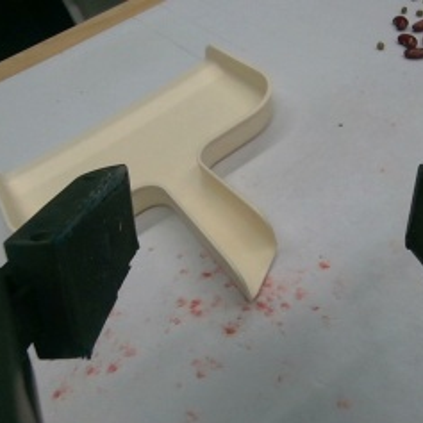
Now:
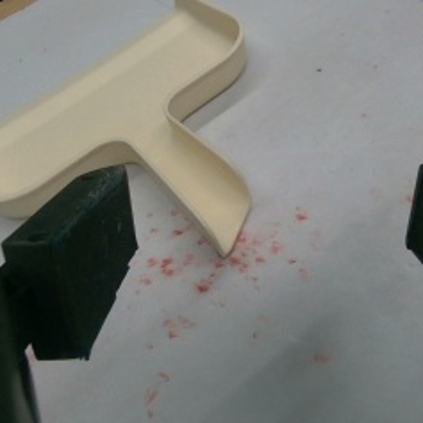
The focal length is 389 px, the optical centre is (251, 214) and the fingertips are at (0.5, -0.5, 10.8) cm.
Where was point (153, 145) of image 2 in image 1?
[184, 189]
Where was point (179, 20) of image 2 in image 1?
[209, 71]
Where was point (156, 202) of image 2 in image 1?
[185, 244]
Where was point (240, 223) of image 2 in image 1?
[266, 269]
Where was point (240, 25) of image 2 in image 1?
[267, 80]
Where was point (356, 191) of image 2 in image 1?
[375, 243]
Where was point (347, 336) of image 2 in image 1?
[368, 384]
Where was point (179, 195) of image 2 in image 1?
[207, 236]
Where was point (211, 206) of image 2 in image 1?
[238, 249]
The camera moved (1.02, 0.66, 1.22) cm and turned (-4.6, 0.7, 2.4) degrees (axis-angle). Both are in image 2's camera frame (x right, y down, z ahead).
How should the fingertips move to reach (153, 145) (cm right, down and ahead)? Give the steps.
In image 1: (184, 189)
Lens distortion: small
Without the rotation = (184, 189) rotated by (4.6, -0.7, -2.4) degrees = (177, 160)
Parallax in x = 177 − 153 = 24 px
Pixels from centre = 177 − 251 = -74 px
Depth = (focal length × move right − pixels from centre × move ahead) / parallax = (389 × 1.02 − (-74) × 1.22) / 24 = (396.78 − (-90.28)) / 24 = 487.06 / 24 = 20.3 cm
Right of the camera = (x − centre x) × depth / focal length = (153 − 251) × 20.3 / 389 = -5.1 cm
Down from the camera = (y − centre y) × depth / focal length = (145 − 214) × 20.3 / 389 = -3.6 cm
Offset = (right, down, depth) − fingertips = (-5.1, -3.6, 20.3) − (0.5, -0.5, 10.8) = (-5.6, -3.1, 9.5) cm
Between the fingers? no
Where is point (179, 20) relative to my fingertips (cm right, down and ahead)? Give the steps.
In image 1: (209, 71)
Lens distortion: small
Without the rotation = (209, 71) rotated by (4.6, -0.7, -2.4) degrees = (196, 36)
Parallax in x = 196 − 179 = 17 px
Pixels from centre = 196 − 251 = -55 px
Depth = (focal length × move right − pixels from centre × move ahead) / parallax = (389 × 1.02 − (-55) × 1.22) / 17 = (396.78 − (-67.1)) / 17 = 463.88 / 17 = 27.3 cm
Right of the camera = (x − centre x) × depth / focal length = (179 − 251) × 27.3 / 389 = -5.1 cm
Down from the camera = (y − centre y) × depth / focal length = (20 − 214) × 27.3 / 389 = -13.6 cm
Offset = (right, down, depth) − fingertips = (-5.1, -13.6, 27.3) − (0.5, -0.5, 10.8) = (-5.6, -13.1, 16.5) cm
Between the fingers? no
